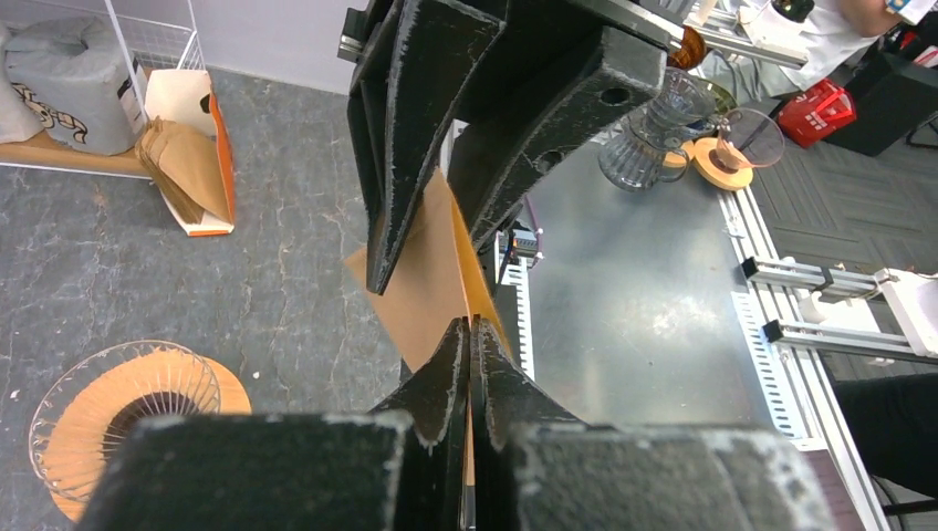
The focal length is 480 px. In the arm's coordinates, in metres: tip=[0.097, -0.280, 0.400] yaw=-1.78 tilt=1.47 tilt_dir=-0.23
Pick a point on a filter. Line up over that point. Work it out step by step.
Filter: pixel (426, 277)
Going straight down, the gripper lands at: (384, 503)
Error right in the picture ≈ -0.013 m (measured in the arm's xy plane; from this camera angle, the point appears right of the landing spot)
Error up in the picture ≈ 0.024 m
Picture right, in the arm's axes = (cos(yaw), sin(yaw)) = (cos(-1.78), sin(-1.78)) = (-0.208, -0.978)
Picture up, in the arm's axes = (-sin(yaw), cos(yaw)) = (0.978, -0.208)
Move = error right × picture right + error up × picture up = -0.013 × (-0.208, -0.978) + 0.024 × (0.978, -0.208) = (0.026, 0.008) m
New position = tip + move = (0.097, -0.280) + (0.026, 0.008) = (0.123, -0.272) m
Distance to move = √(0.026² + 0.008²) = 0.027 m
Lined up already (within 0.02 m)? 0.027 ≥ 0.02, so no
